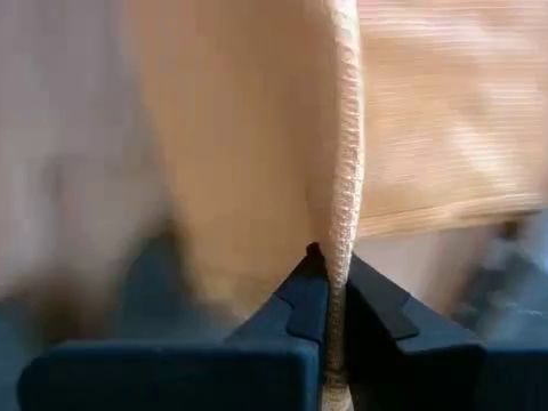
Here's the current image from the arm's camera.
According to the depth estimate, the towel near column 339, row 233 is 8.8 centimeters from the camera.
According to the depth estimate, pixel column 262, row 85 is 17.0 centimeters from the camera.
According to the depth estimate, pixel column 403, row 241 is 21.3 centimeters from the camera.
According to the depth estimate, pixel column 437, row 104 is 19.5 centimeters from the camera.
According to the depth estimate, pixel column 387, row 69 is 18.5 centimeters from the camera.
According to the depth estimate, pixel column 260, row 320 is 6.4 centimeters from the camera.
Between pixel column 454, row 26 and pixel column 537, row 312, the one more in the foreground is pixel column 454, row 26.
